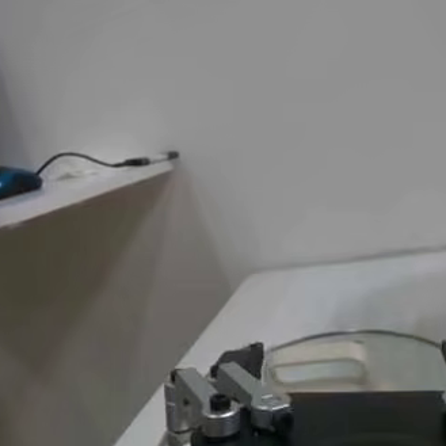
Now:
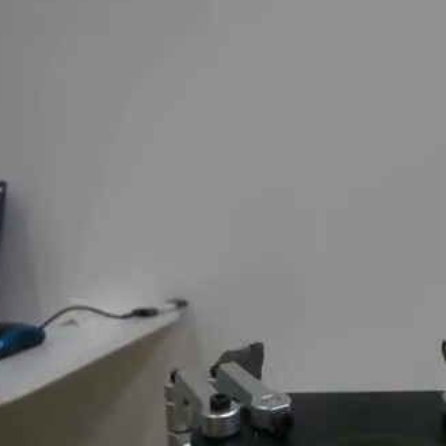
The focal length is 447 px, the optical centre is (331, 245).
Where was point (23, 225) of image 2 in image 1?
[1, 82]
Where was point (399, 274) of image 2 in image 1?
[386, 116]
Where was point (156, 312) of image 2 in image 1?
[148, 161]
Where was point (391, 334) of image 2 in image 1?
[378, 177]
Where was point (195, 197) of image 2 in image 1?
[175, 42]
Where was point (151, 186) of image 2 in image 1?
[127, 32]
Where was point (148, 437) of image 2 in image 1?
[155, 284]
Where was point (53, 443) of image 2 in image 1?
[69, 294]
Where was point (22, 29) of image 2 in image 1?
out of view
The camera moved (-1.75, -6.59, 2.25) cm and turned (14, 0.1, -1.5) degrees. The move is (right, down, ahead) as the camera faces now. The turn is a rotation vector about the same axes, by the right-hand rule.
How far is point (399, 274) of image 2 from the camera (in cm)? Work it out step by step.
In image 1: (386, 116)
Lens distortion: small
Without the rotation = (386, 116) rotated by (-14, -0.1, 1.5) degrees = (385, 230)
Shift in y = 230 - 274 = -44 px
Pixels from centre = 230 - 245 = -15 px
Depth = (focal length · move down - pixels from centre · move ahead) / shift = (447 · (-6.59) - (-15) · 2.25) / (-44) = (-2945.73 - (-33.75)) / (-44) = -2911.98 / (-44) = 66.2 cm
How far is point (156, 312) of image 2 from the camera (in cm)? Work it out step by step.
In image 1: (148, 161)
Lens distortion: small
Without the rotation = (148, 161) rotated by (-14, -0.1, 1.5) degrees = (151, 267)
Shift in y = 267 - 312 = -45 px
Pixels from centre = 267 - 245 = 22 px
Depth = (focal length · move down - pixels from centre · move ahead) / shift = (447 · (-6.59) - 22 · 2.25) / (-45) = (-2945.73 - 49.5) / (-45) = -2995.23 / (-45) = 66.6 cm
